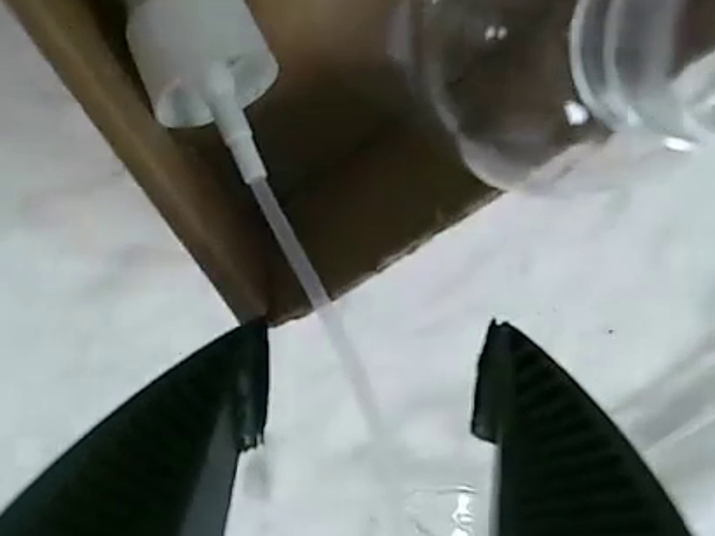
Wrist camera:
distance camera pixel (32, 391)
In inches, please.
7.8 inches or so.
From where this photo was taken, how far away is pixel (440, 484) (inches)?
I'd say 8.9 inches.
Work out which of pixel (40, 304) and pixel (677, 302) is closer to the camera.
Pixel (40, 304), by the look of it.
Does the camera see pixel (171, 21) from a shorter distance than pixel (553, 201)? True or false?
true
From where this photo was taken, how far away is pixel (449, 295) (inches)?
Around 8.4 inches.
